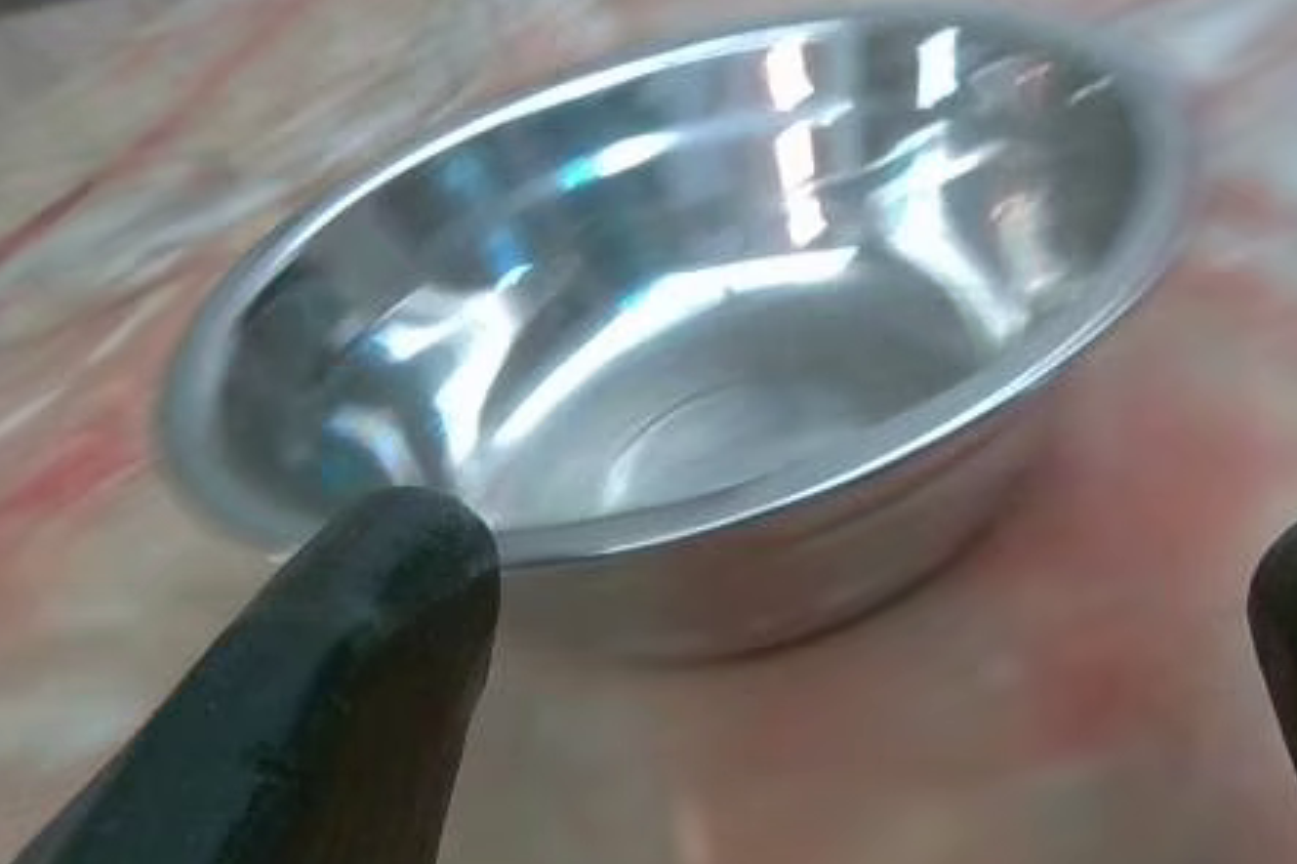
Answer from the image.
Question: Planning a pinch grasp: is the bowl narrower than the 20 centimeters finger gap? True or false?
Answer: true

